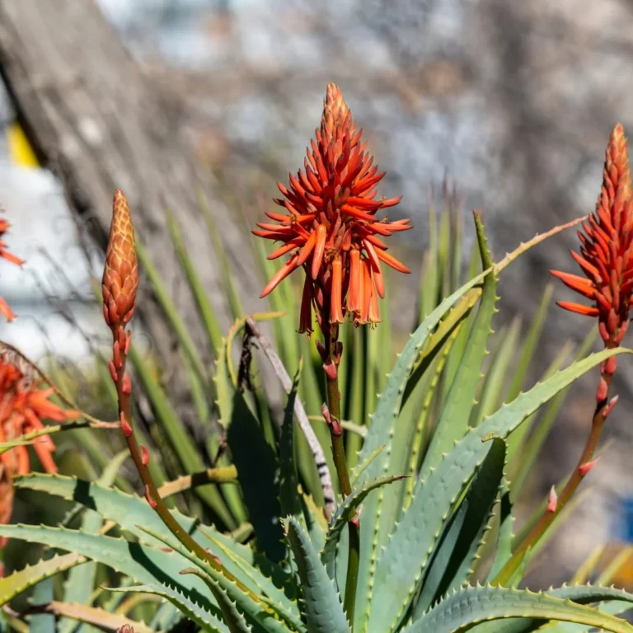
Q: How much distance lies between the green stalk sheath at column 342, row 475 and the flower stalk at column 122, row 380, point to point in centimetres?
A: About 20.6 centimetres
Q: How far is the orange flower spike at column 334, row 219 from where the picture was taken in centimetres?
A: About 102.1 centimetres
Q: Please tell me the depth of the flower stalk at column 122, row 380 as seen from the camera. Use centimetres.
A: About 103.4 centimetres
Q: For my depth test, please say which of the curved leaf at column 466, row 368 and the green stalk sheath at column 342, row 475 is the farther object.
A: The curved leaf
Q: What's the range from the camera to the green aloe leaf at column 384, row 438 in centimetres?
A: About 120.3 centimetres
Q: I'd like to know the distance between the orange flower spike at column 334, row 219 and the curved leaf at column 466, row 368. Use centimetres.
A: About 31.7 centimetres
Q: Given the spot at column 352, row 273 and the spot at column 7, row 388, return the one closer to the camera.
A: The spot at column 352, row 273
Q: What's the distance to the spot at column 627, row 264 from the camera position in centimetres?
A: About 111.8 centimetres
